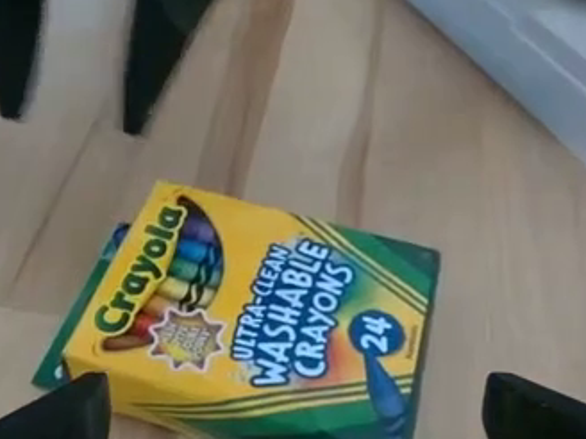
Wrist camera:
lateral gap to the yellow-and-green cardboard crayon box at (247, 320) - left 0.008 m
distance from camera to the yellow-and-green cardboard crayon box at (247, 320) - 0.169 m
